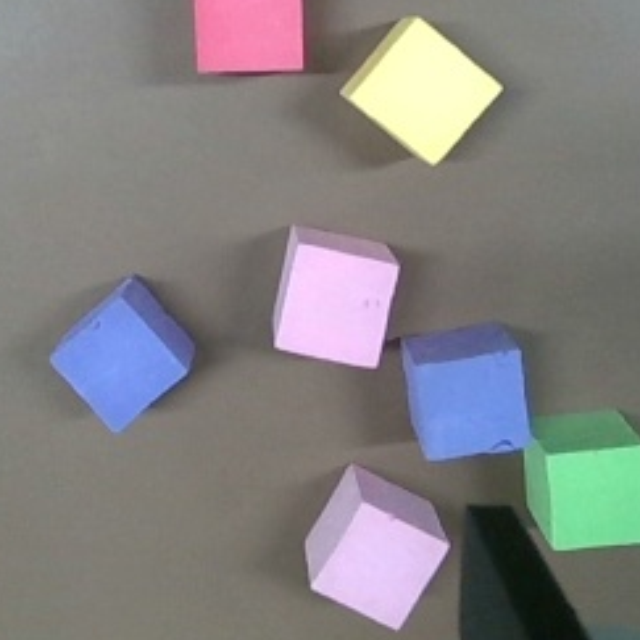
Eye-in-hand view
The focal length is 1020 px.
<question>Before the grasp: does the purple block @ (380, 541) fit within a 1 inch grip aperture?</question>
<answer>no</answer>
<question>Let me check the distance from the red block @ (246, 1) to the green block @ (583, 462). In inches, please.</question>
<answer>13.0 inches</answer>
